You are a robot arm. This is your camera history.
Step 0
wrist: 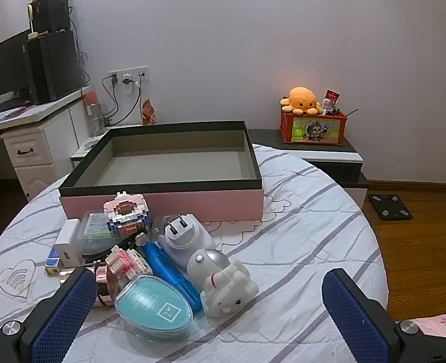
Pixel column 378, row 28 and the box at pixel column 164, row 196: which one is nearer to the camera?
The nearer to the camera, of pixel column 378, row 28 and the box at pixel column 164, row 196, is the box at pixel column 164, row 196.
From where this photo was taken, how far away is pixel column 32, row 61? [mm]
Seen from the camera, pixel column 32, row 61 lies at a depth of 1025 millimetres.
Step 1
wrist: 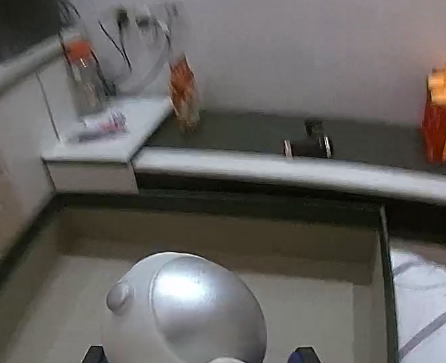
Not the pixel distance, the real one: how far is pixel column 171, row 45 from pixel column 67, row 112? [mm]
The direct distance between pixel column 171, row 45 and pixel column 67, row 112 works out to 401 millimetres.
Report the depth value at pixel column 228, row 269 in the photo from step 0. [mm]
The camera's distance to pixel column 228, row 269 in the photo from step 0 comes out to 227 millimetres.
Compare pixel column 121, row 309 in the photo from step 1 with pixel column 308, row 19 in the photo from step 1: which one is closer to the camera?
In the depth comparison of pixel column 121, row 309 in the photo from step 1 and pixel column 308, row 19 in the photo from step 1, the closer one is pixel column 121, row 309 in the photo from step 1.
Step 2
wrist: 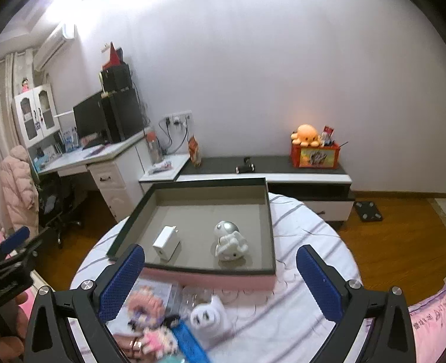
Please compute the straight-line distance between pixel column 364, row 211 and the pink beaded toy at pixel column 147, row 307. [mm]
The 3D distance between pixel column 364, row 211 and the pink beaded toy at pixel column 147, row 307 comes to 1668 millimetres.
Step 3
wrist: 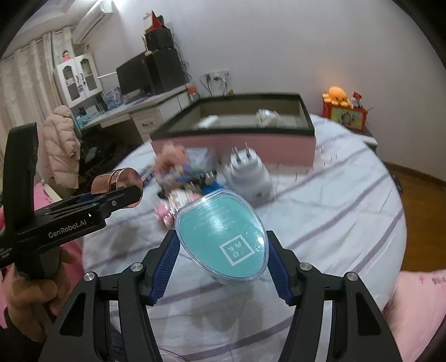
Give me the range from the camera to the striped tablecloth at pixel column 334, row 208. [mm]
The striped tablecloth at pixel column 334, row 208 lies at roughly 166 millimetres from the camera.
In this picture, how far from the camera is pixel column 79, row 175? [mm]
From the look of it, pixel column 79, row 175 is 1444 millimetres from the camera.
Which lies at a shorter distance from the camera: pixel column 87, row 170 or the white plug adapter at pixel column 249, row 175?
The nearer to the camera, of pixel column 87, row 170 and the white plug adapter at pixel column 249, row 175, is the white plug adapter at pixel column 249, row 175.
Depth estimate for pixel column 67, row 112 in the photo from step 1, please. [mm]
Pixel column 67, row 112 in the photo from step 1 is at a depth of 1283 millimetres.
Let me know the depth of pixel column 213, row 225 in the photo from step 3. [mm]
From where the picture was taken, pixel column 213, row 225 in the photo from step 3 is about 107 millimetres away.
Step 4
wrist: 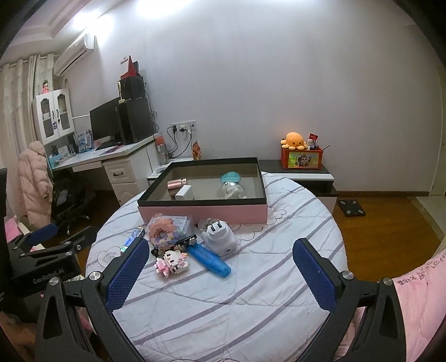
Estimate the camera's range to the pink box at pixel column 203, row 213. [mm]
The estimated depth of the pink box at pixel column 203, row 213 from the camera is 344 millimetres.
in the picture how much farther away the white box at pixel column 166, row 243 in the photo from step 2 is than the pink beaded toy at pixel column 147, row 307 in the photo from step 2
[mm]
Along the viewing axis, the white box at pixel column 166, row 243 in the photo from step 2 lies beyond the pink beaded toy at pixel column 147, row 307 in the photo from step 2 by 114 millimetres.
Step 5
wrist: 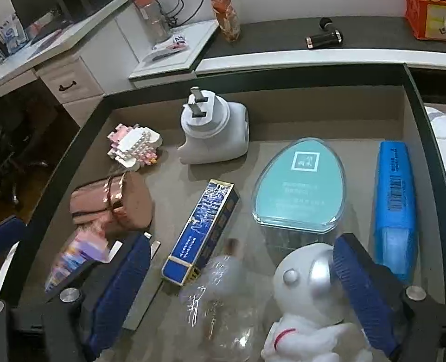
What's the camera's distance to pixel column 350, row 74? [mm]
The scene depth at pixel column 350, row 74 is 186 millimetres.
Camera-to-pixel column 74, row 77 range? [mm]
From the look of it, pixel column 74, row 77 is 932 millimetres from the camera.
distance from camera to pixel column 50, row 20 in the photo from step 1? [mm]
The depth of pixel column 50, row 20 in the photo from step 1 is 1198 millimetres.
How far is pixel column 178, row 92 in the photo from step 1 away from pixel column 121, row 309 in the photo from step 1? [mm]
Taking depth into account, pixel column 178, row 92 in the photo from step 1 and pixel column 121, row 309 in the photo from step 1 are 1123 millimetres apart.
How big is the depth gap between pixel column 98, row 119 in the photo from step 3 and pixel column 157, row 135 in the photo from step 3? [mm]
Behind pixel column 157, row 135 in the photo from step 3, at a greater camera distance, sits pixel column 98, row 119 in the photo from step 3, by 1080 millimetres.
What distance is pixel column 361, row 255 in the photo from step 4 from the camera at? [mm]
The z-distance from the camera to pixel column 361, row 255 in the photo from step 4 is 874 millimetres.
